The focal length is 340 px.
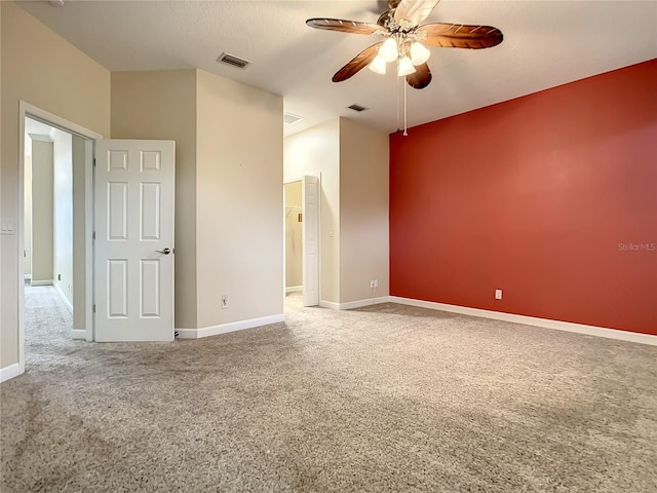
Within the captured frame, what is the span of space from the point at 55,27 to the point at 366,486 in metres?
4.00

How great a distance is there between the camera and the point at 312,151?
5.52 metres

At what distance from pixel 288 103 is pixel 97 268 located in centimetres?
302

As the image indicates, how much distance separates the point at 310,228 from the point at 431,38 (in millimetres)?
3405

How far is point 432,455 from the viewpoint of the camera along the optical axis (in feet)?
5.26

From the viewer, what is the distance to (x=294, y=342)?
341cm

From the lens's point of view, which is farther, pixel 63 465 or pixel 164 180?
pixel 164 180

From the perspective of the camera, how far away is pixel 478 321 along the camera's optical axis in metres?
4.29

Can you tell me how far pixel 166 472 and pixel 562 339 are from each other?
376 centimetres

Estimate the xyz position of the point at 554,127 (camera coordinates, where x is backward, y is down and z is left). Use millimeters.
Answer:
(-4000, -1406, -2683)

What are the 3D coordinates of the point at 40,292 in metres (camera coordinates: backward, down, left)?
(-6.34, 0.86, 5.41)

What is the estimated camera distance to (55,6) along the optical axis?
2566 millimetres

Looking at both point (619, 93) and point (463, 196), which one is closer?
point (619, 93)

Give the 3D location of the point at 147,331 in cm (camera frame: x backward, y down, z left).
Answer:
(-343, 86, 184)

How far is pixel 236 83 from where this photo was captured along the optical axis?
12.8 feet

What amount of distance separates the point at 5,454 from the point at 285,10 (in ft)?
10.6

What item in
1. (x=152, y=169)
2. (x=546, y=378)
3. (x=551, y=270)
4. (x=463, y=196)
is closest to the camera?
(x=546, y=378)

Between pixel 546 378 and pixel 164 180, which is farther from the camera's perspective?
pixel 164 180

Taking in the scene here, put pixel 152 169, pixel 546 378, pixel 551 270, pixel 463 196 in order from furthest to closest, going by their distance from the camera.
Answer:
pixel 463 196, pixel 551 270, pixel 152 169, pixel 546 378

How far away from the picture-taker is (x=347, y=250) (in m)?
5.24

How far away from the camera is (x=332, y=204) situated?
523 cm

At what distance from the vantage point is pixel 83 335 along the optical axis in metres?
3.48

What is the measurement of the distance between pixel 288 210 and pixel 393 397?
4.97 meters
